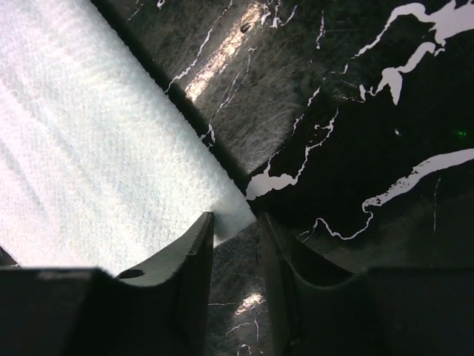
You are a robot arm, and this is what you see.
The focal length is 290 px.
[request] Distance of the towel seen at (107, 174) from the gripper fingertips?
[reply] 0.091 metres
